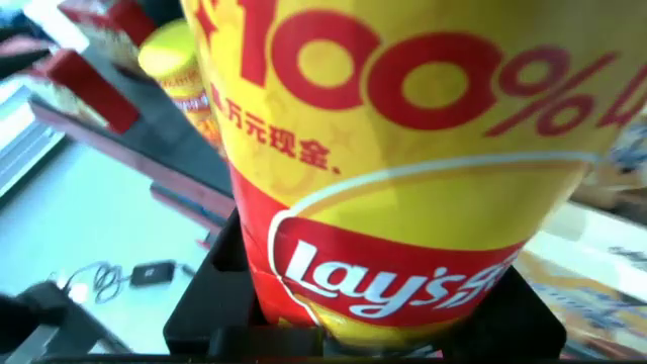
what depth is pixel x=84, y=117 at
Measure in cm. Around 57.7 cm
Determine whether pixel x=634, y=295 is located at a distance greater than 30 cm from the camera. Yes or no? No
Find the distance between pixel x=577, y=253 and the camera. Measure in cm. Around 19.7 cm
Pixel x=130, y=307 or pixel x=63, y=100: which one is nearer the camera? Pixel x=63, y=100
distance camera pixel x=78, y=71
Measure in cm. Around 49.3 cm
